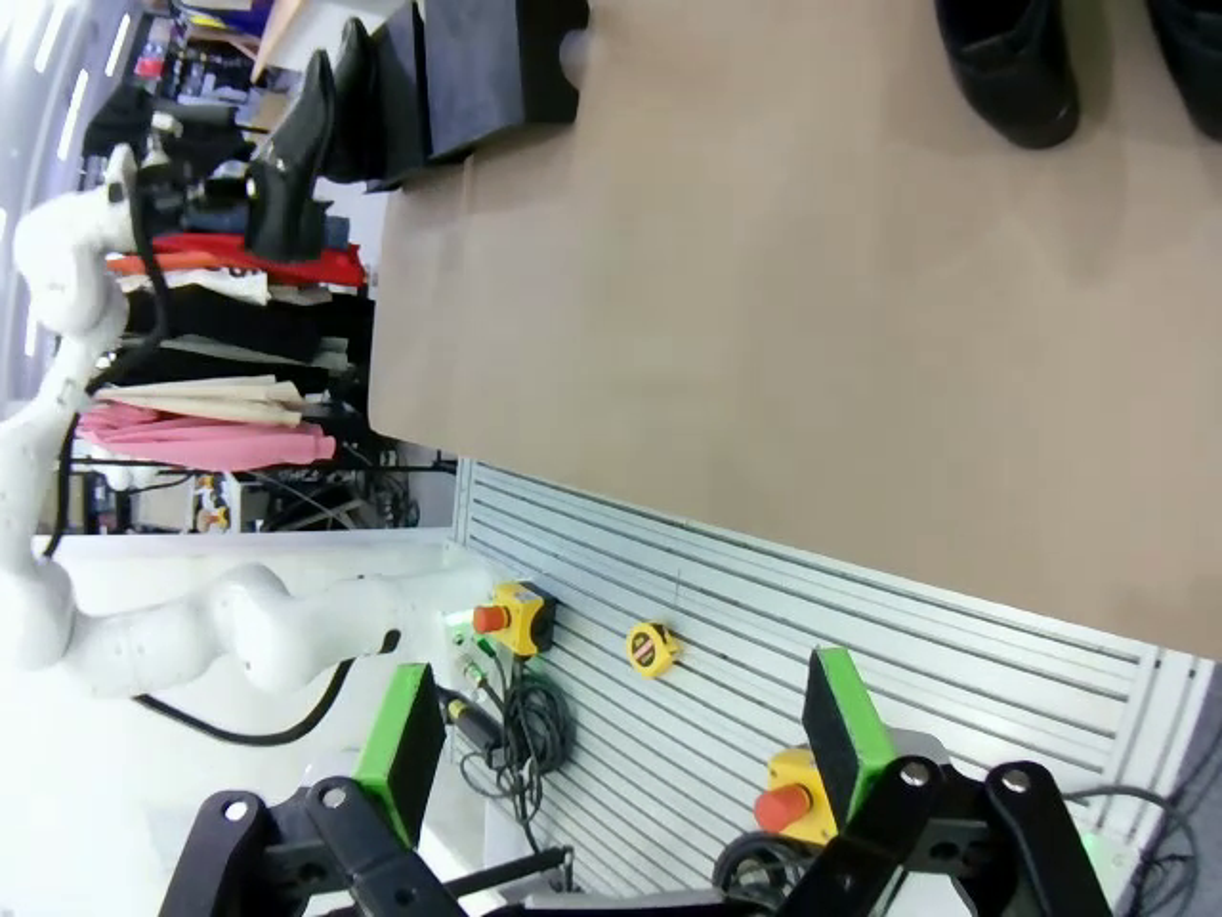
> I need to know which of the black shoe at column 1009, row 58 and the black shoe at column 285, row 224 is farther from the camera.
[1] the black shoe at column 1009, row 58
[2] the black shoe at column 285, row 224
2
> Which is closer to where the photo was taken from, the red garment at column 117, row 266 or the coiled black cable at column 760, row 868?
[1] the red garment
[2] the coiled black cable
2
